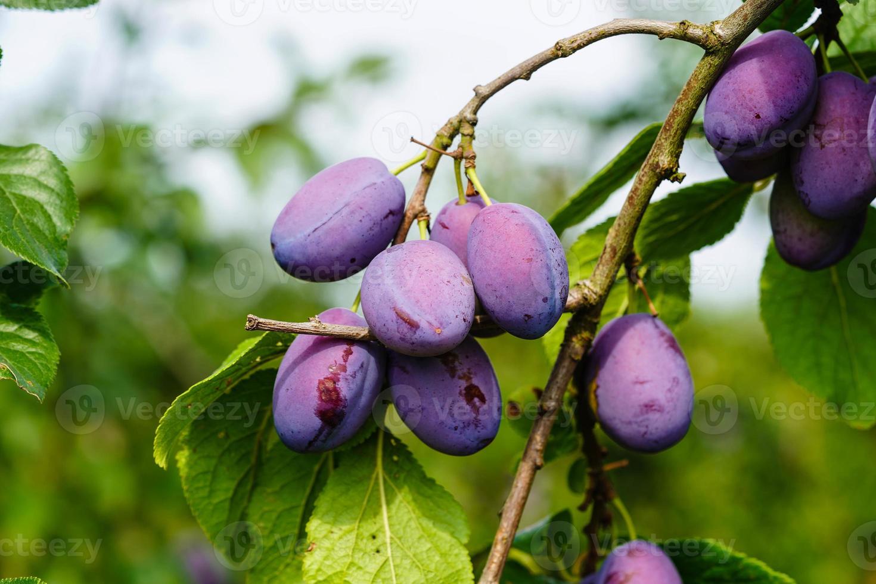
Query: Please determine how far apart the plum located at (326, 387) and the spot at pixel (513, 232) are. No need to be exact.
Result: 8 cm
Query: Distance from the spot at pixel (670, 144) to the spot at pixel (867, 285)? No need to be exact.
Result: 16 cm
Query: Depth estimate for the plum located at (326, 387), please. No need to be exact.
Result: 35 cm
